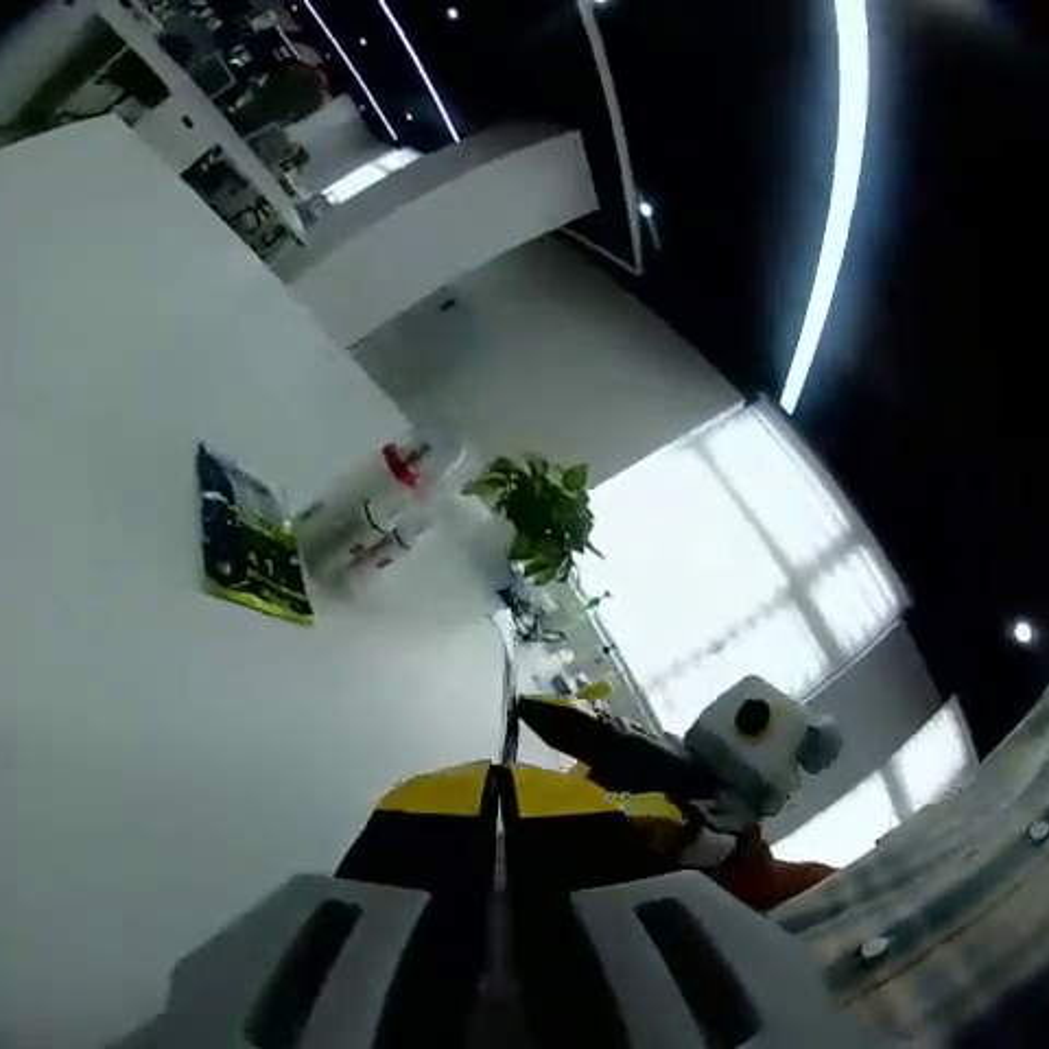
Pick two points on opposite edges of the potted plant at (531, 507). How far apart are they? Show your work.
True size ~ 37.9 cm
Edges: (525, 456), (542, 583)
Apparent size = sqrt((542 - 525)**2 + (583 - 456)**2) = 128 px
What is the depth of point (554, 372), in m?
3.070
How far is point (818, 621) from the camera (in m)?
2.212
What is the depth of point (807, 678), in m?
2.145
